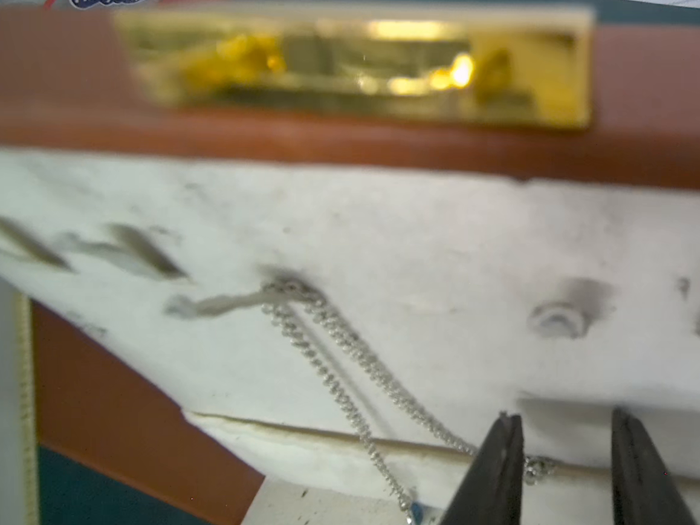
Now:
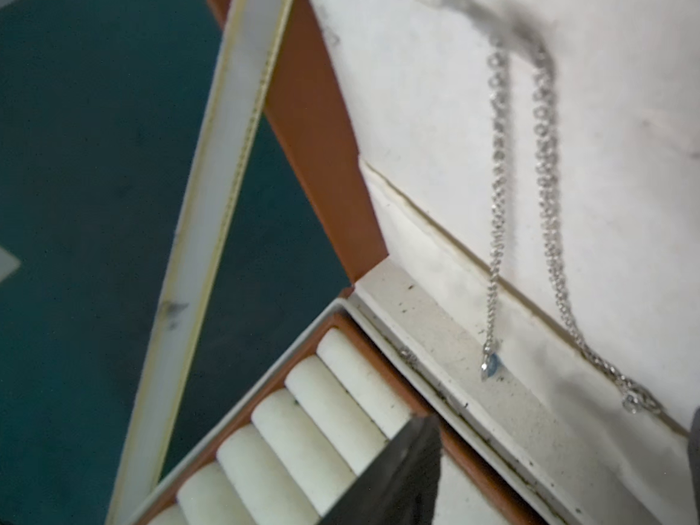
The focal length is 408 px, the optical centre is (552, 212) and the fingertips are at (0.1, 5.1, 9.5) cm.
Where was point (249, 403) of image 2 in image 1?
out of view
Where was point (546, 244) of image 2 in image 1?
[397, 401]
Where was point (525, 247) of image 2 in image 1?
[384, 409]
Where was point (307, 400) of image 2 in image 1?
out of view
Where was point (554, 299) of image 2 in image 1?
[432, 433]
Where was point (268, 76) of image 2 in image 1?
[30, 408]
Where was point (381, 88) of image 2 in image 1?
[174, 350]
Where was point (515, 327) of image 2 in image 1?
[417, 471]
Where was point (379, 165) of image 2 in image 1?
[210, 408]
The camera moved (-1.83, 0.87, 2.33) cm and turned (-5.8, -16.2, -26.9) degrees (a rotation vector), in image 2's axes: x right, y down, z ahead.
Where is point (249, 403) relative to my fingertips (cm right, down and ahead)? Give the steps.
In image 1: out of view, so can't triangulate
Estimated depth ≈ 14.8 cm
Right of the camera ≈ -11.1 cm
Down from the camera ≈ 6.5 cm
From the fingertips = (right, down, depth) − fingertips = (-11.1, 6.5, 14.8) − (0.1, 5.1, 9.5) = (-11.2, 1.4, 5.3) cm
Is that point where the fingertips would close? no
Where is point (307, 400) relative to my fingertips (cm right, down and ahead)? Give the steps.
In image 1: out of view, so can't triangulate
Estimated depth ≈ 14.8 cm
Right of the camera ≈ -8.9 cm
Down from the camera ≈ 6.4 cm
From the fingertips = (right, down, depth) − fingertips = (-8.9, 6.4, 14.8) − (0.1, 5.1, 9.5) = (-9.0, 1.3, 5.3) cm
Is that point where the fingertips would close? no
